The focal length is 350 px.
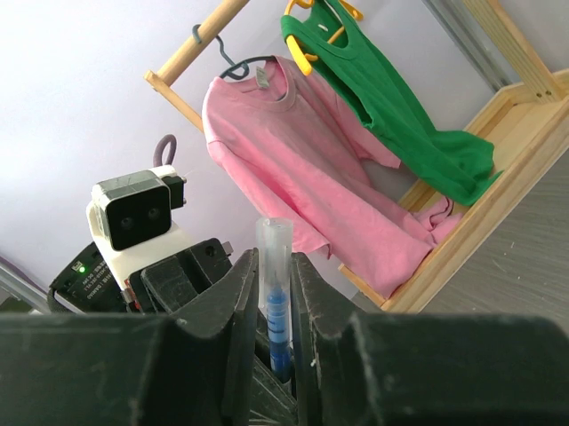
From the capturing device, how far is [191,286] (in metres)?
0.208

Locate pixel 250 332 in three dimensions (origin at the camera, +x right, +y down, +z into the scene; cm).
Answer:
(-0.8, 3.0, 9.1)

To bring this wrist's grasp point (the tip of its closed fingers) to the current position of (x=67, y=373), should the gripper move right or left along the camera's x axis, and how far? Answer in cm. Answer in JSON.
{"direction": "left", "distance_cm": 1.7}

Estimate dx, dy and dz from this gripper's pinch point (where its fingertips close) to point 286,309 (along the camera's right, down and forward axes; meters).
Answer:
(0.005, 0.022, 0.003)

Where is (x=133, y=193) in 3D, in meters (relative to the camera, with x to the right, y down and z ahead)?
(-0.087, -0.014, 0.209)

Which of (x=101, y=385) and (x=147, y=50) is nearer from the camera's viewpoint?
(x=101, y=385)

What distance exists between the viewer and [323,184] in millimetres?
535

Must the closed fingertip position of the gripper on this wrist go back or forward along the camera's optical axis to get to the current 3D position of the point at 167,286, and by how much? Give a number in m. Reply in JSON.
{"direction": "forward", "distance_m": 0.054}

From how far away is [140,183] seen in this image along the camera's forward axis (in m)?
0.218

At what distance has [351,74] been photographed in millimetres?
528

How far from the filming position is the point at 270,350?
0.539ft

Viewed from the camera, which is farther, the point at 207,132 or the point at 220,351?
the point at 207,132

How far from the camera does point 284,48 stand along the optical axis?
2.338 feet

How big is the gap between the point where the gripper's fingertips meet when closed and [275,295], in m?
0.016

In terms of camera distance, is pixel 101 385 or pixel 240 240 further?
pixel 240 240

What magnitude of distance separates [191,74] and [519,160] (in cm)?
60.7

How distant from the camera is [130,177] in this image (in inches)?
8.71

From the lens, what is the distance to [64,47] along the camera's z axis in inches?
25.08

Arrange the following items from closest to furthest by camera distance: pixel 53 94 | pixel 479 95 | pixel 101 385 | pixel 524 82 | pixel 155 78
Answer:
pixel 101 385, pixel 155 78, pixel 53 94, pixel 524 82, pixel 479 95

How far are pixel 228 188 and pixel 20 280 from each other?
43.5 centimetres

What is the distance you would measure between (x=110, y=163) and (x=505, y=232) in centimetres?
71.6

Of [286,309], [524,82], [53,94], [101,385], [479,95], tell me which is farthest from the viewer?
[479,95]

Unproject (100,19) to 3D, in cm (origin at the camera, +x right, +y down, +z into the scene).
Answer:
(-33.1, -36.7, 64.0)

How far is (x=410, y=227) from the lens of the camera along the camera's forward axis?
67.4 cm

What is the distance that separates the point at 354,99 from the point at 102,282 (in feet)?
1.373

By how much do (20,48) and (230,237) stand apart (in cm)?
51.8

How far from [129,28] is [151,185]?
0.583 meters
